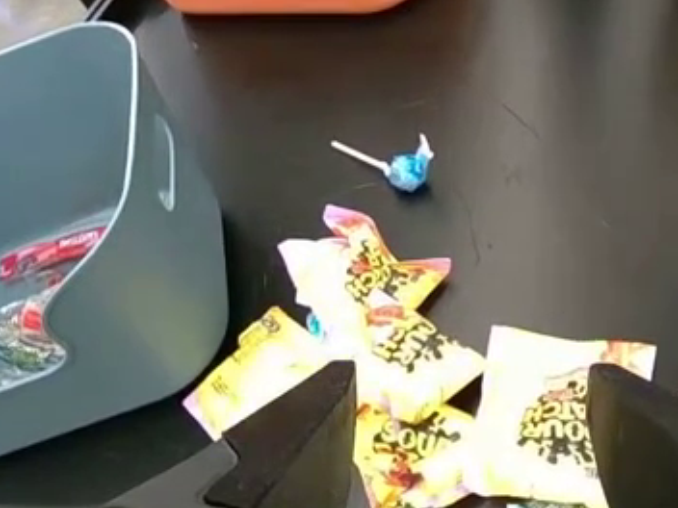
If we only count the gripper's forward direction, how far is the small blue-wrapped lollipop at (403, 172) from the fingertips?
That'd be 26.9 centimeters.

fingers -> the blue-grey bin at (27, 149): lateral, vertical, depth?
The blue-grey bin is 24.7 centimeters to the left, 0.6 centimeters up and 28.5 centimeters forward.

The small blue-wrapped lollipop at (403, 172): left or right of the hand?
I'm going with left.

